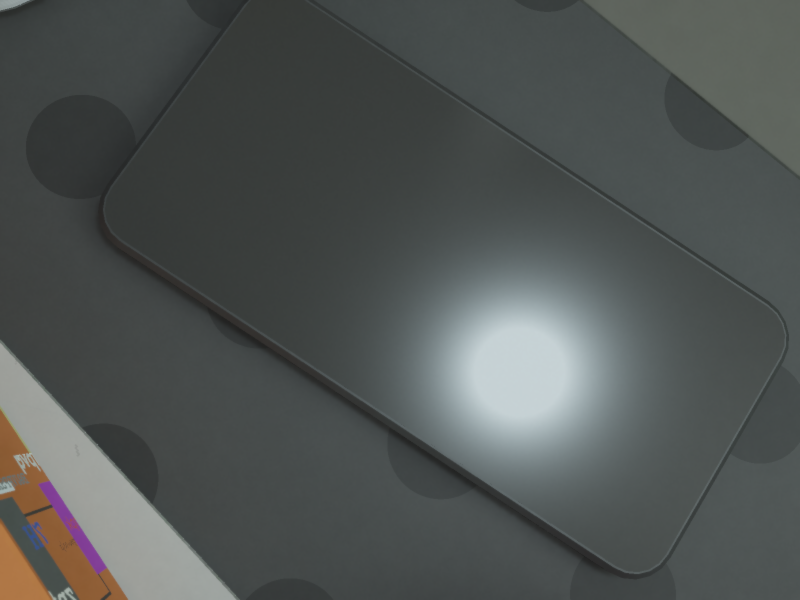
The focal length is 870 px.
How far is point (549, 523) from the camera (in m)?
0.20
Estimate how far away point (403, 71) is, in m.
0.21
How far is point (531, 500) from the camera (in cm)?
20.5
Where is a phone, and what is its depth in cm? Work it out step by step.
Position in the image: (449, 280)
Endpoints: (173, 95), (725, 461)
Span in the image = √((725 - 173)² + (461 - 95)²) = 662 px
Actual span ≈ 15.9 cm
Depth = focal length · actual span / span in the image = 870 · 15.9 / 662 = 20.9 cm
